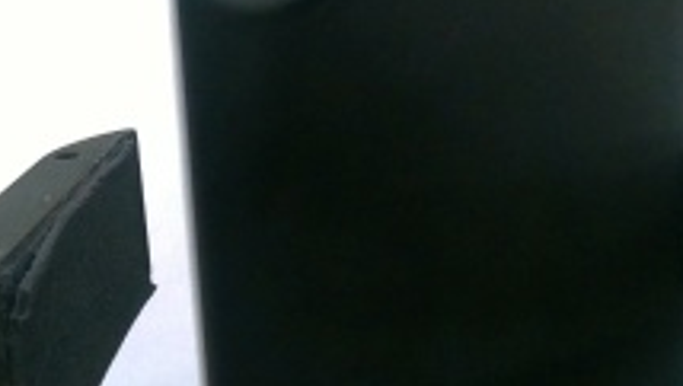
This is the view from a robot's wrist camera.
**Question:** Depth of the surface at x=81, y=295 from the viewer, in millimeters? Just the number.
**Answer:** 79

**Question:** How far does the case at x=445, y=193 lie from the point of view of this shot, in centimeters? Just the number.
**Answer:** 9.7

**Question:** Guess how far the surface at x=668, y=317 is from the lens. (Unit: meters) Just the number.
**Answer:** 0.088

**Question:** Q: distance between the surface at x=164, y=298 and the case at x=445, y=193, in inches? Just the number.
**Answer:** 4.9

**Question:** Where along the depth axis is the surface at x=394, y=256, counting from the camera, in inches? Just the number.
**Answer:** 3.6

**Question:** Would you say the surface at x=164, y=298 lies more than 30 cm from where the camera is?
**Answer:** No.

